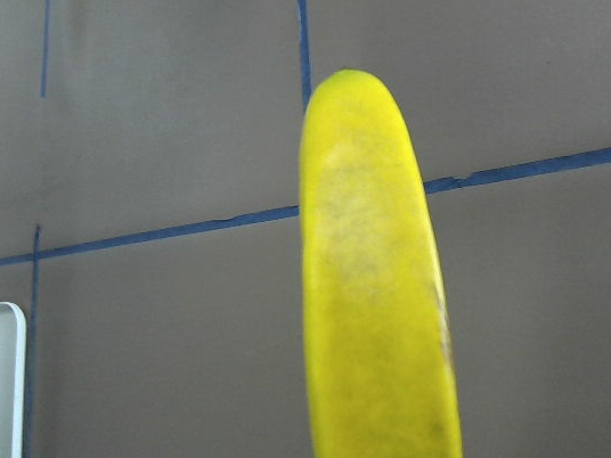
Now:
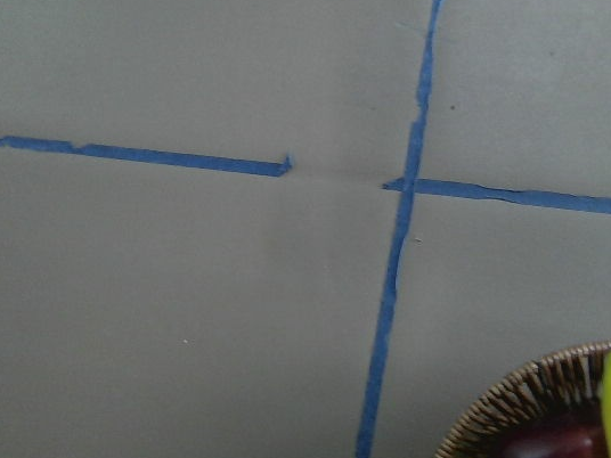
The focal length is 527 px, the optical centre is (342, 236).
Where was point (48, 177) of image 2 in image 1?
[440, 218]
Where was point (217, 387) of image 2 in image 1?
out of view
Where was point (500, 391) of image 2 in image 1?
out of view
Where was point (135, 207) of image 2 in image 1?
[558, 223]
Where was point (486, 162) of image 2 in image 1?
out of view
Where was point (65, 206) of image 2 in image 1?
[471, 242]
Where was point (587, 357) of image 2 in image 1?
out of view
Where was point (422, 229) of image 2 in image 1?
out of view
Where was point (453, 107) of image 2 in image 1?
out of view
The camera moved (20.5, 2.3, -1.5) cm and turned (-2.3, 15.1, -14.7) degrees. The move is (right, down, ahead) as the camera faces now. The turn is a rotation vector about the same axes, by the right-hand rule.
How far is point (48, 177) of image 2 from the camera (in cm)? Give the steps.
In image 1: (440, 218)
Lens distortion: small
With the camera's turn undone = (440, 218) rotated by (2.3, -15.1, 14.7) degrees = (305, 205)
Disparity in x = 305 − 48 = 257 px
Pixels from centre = 305 − 342 = -37 px
Depth = (focal length × move right − pixels from centre × move ahead) / disparity = (527 × 20.5 − (-37) × (-1.5)) / 257 = (10803.5 − 55.5) / 257 = 10748 / 257 = 41.8 cm
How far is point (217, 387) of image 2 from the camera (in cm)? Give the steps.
In image 1: out of view, so can't triangulate
Depth ≈ 36.1 cm
